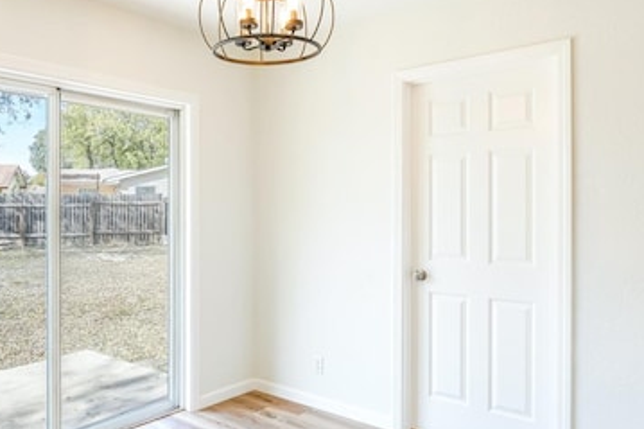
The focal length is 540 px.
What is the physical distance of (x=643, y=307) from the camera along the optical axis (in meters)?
2.75

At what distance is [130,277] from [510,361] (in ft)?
7.41

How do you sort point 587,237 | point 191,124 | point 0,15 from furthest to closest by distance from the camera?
point 191,124 > point 587,237 > point 0,15

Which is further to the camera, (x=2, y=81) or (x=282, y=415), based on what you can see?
(x=282, y=415)

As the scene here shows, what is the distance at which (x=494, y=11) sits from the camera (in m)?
3.10

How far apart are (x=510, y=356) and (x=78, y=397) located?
246cm

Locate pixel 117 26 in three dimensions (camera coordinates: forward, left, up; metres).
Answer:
(3.03, 1.21, 1.11)

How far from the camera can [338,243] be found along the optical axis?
3.68 metres

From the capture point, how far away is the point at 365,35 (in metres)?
3.51

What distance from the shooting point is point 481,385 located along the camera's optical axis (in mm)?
3269

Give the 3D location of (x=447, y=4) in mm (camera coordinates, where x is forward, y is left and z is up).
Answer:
(3234, -687, 1195)

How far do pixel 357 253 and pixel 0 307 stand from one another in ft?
7.04

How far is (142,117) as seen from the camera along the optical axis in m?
3.33

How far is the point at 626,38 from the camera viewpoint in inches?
109

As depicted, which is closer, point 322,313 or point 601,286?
point 601,286

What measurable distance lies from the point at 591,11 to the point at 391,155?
1.20 metres

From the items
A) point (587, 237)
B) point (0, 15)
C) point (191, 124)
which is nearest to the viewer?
point (0, 15)

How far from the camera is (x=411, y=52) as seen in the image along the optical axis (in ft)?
11.0

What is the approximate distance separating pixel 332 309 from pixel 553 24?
208cm

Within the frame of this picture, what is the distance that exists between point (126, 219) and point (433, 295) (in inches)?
76.2

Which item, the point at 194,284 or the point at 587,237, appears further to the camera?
the point at 194,284

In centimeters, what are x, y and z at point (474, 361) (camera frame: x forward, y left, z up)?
(330, -84, -84)

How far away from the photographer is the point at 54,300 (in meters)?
2.79
